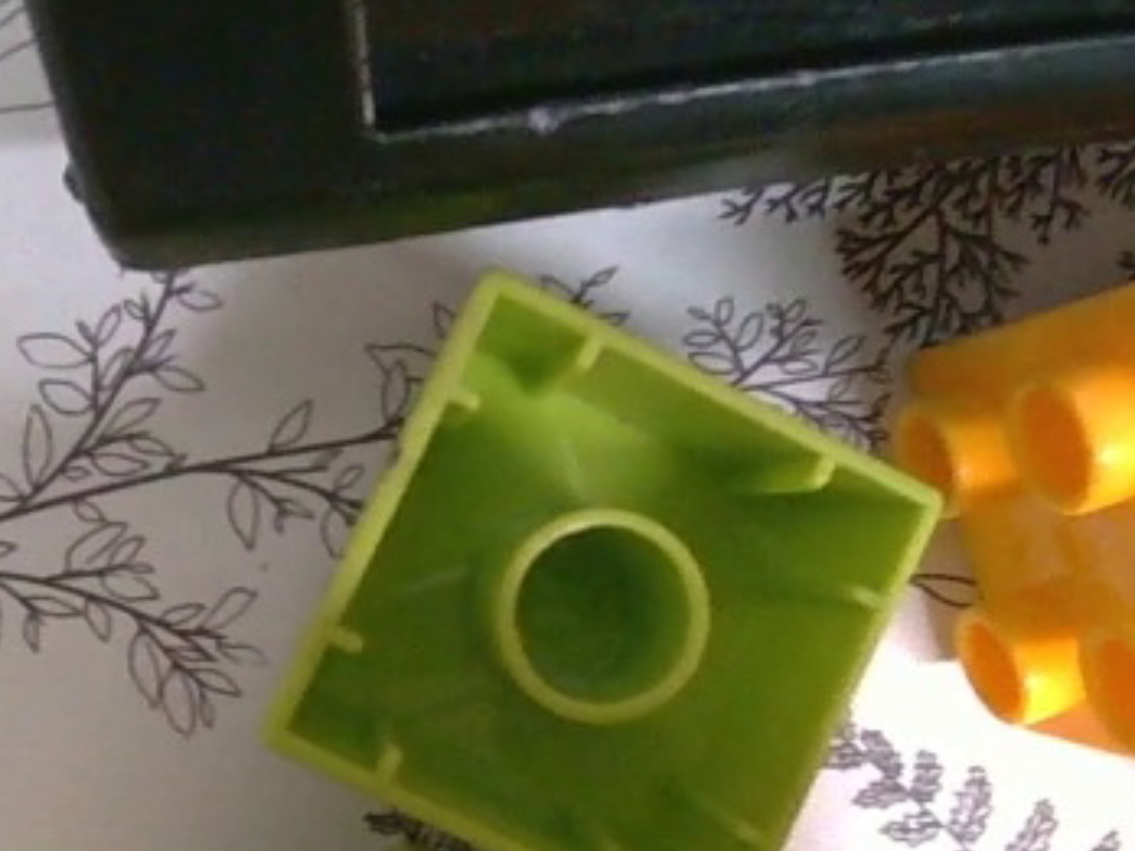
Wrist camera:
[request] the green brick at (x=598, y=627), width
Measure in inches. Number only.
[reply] 1.2
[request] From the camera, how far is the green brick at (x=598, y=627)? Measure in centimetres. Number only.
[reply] 8.4
